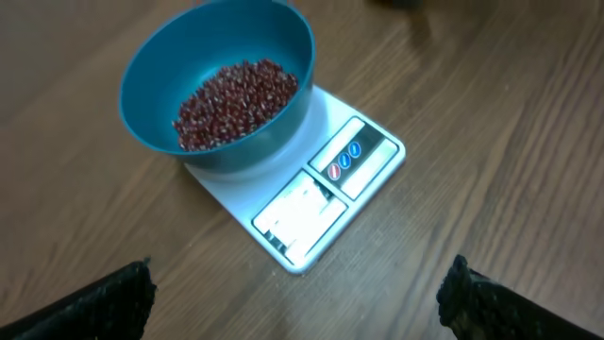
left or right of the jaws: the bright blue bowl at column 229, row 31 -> left
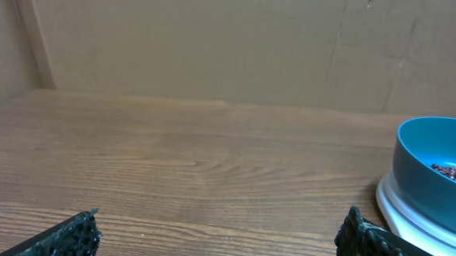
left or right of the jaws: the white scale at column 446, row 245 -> right
